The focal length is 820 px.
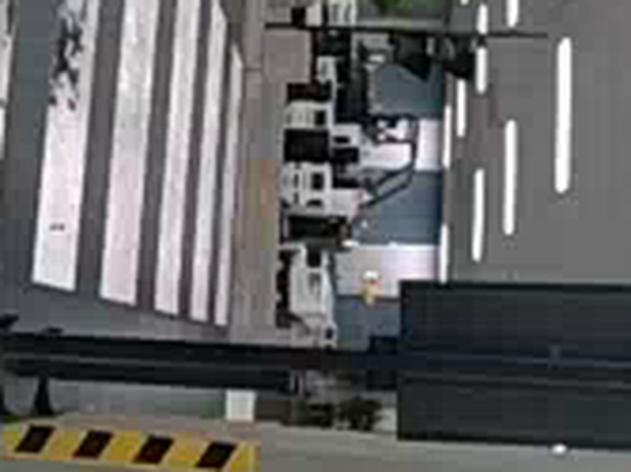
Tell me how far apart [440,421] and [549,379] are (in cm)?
24.3

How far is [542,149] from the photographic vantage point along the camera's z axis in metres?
7.43

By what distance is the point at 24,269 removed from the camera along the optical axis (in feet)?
8.57

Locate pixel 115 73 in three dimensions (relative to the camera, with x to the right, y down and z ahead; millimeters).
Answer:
(-861, -694, 3443)

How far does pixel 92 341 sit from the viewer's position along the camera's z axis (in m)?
1.71

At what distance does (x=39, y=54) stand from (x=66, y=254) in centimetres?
74.7

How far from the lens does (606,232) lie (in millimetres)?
5606

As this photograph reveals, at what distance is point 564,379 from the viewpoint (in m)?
1.66

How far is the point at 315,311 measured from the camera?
27.334ft

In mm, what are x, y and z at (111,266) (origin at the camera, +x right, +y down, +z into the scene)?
(-904, 134, 3543)

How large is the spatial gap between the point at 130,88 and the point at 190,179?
1.38 meters

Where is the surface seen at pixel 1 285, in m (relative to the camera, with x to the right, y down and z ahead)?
(-0.969, 0.152, 2.440)

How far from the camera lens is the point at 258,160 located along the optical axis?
757.8cm

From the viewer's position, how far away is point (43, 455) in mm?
2420

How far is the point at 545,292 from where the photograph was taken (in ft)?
5.86
